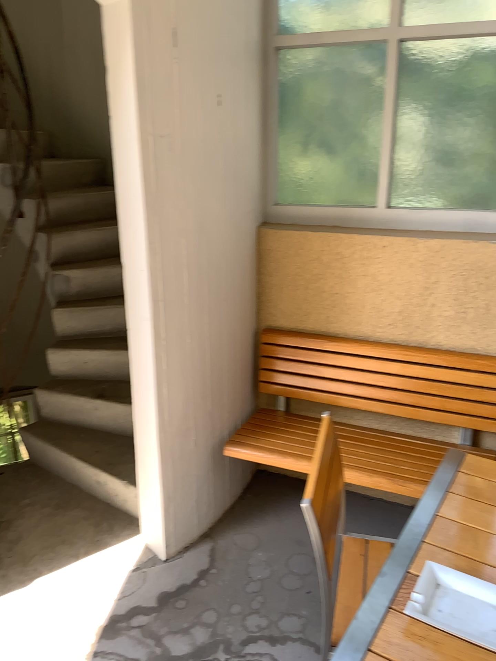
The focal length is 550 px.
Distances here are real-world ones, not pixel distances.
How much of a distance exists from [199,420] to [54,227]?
1805mm

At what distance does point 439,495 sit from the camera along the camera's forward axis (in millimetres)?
1827

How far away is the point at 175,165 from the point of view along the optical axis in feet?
6.10

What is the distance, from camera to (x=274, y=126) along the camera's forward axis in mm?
2420

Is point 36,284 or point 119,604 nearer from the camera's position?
point 119,604

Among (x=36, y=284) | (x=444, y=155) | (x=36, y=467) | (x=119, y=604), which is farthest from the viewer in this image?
(x=36, y=284)

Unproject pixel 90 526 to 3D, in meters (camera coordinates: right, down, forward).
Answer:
(-0.69, 0.89, 2.41)

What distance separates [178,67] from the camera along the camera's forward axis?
5.88 ft

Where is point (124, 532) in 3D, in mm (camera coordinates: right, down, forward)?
(-529, 898, 2369)

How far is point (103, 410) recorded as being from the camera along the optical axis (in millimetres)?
2793

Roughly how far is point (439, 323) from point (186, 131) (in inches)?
49.8

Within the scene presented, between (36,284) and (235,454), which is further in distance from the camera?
(36,284)

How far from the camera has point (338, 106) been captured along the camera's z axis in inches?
92.4

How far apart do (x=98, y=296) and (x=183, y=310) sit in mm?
1316

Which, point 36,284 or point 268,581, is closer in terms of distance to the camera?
point 268,581

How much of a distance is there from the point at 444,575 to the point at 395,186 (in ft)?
5.48

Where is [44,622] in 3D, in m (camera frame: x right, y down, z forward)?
(-0.71, 1.05, 1.93)

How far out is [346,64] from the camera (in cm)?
229

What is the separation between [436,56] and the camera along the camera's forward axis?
85.3 inches

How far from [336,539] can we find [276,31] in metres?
1.98

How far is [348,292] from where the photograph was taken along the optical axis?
2395 millimetres

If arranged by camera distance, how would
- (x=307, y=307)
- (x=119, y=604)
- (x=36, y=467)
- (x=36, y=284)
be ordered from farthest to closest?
(x=36, y=284), (x=36, y=467), (x=307, y=307), (x=119, y=604)

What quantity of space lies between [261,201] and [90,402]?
1326 mm
